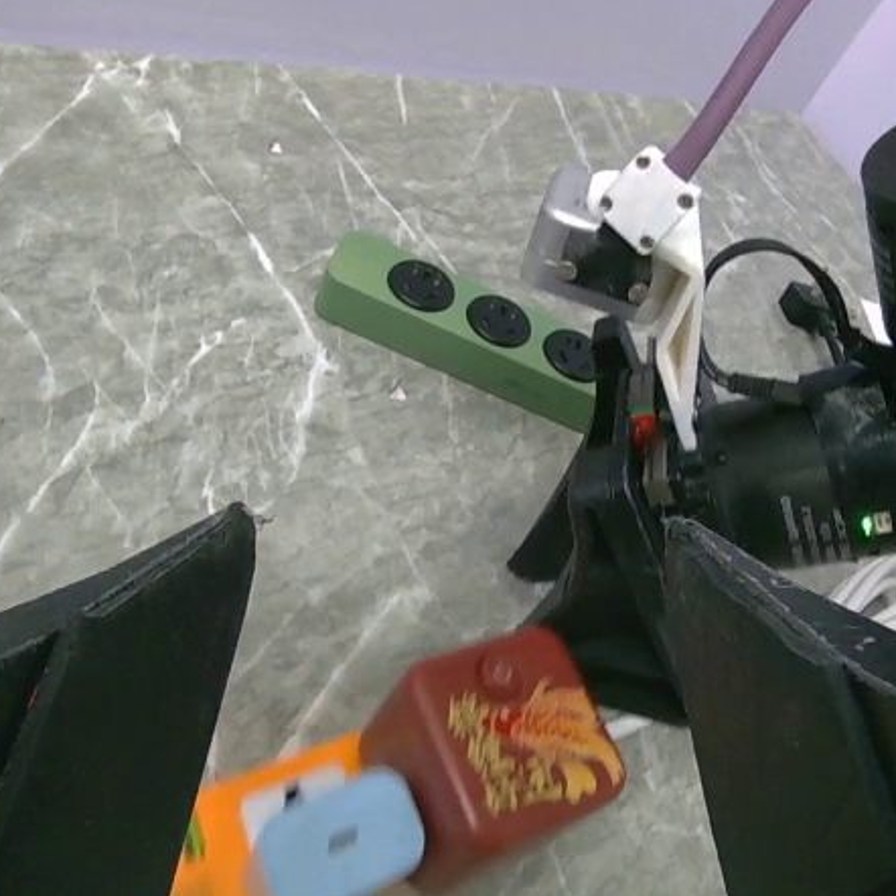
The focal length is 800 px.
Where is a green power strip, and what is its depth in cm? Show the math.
Pixel: (451, 315)
Opposite edges: (444, 374), (484, 283)
Apparent size = sqrt((484 - 444)**2 + (374 - 283)**2) = 99 px
Real size ~ 5.5 cm
Distance = focal length * real size / apparent size = 800 * 5.5 / 99 = 44.4 cm
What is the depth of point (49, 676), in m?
0.080
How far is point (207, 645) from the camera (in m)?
0.126
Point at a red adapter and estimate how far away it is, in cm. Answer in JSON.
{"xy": [501, 747], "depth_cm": 22.0}
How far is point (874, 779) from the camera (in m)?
0.069
